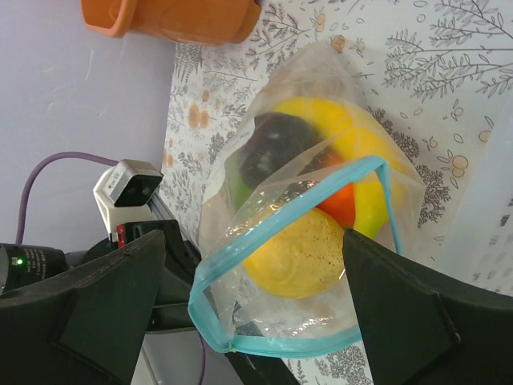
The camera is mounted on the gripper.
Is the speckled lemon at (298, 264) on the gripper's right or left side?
right
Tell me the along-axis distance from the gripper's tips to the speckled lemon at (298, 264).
approximately 0.021 metres
